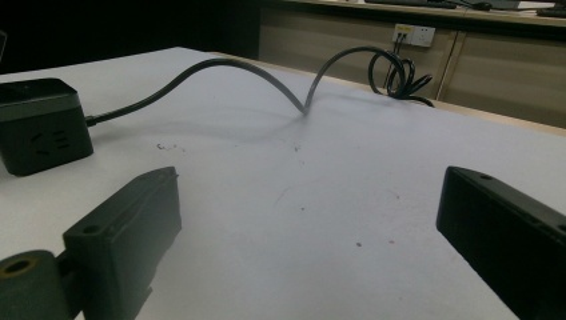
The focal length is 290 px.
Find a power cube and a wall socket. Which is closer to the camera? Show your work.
Power cube: pixel (43, 123), depth ≈ 21.7 cm
Wall socket: pixel (413, 34), depth ≈ 128.2 cm
Compare the depths: 21.7 < 128.2
Closer to the camera: power cube
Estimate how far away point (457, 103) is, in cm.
133.4
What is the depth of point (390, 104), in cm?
39.2
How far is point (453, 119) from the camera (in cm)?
36.0
